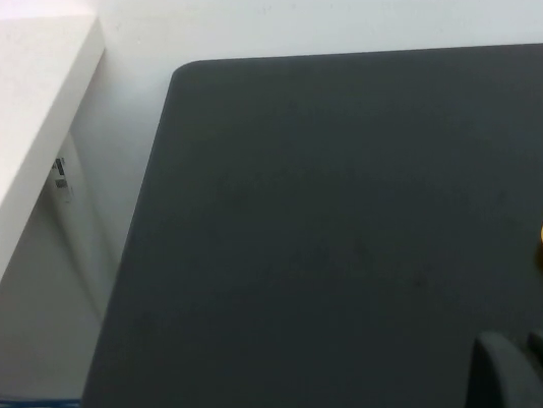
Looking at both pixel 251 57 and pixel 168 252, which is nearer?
pixel 168 252

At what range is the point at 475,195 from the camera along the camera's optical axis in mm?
506

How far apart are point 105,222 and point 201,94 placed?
35.1cm

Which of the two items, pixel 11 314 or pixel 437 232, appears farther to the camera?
pixel 11 314

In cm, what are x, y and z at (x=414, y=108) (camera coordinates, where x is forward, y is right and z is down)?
(62.1, 14.3, -9.6)

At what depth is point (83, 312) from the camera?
1090 millimetres

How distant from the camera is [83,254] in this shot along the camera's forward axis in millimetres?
903

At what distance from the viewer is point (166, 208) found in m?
0.518

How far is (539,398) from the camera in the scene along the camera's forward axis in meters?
0.087

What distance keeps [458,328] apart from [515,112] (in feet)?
0.947

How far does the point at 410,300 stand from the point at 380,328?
1.29 inches

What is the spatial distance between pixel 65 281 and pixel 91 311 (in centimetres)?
8.2

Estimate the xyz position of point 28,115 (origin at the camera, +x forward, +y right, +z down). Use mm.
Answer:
(557, -214, -78)

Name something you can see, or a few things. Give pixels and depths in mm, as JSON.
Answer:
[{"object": "white ledge", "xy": [11, 122], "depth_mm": 549}]

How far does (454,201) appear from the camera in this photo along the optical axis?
1.646 ft

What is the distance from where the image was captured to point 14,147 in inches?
20.32

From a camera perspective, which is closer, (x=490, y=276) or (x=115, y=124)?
(x=490, y=276)

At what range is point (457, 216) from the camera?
488mm
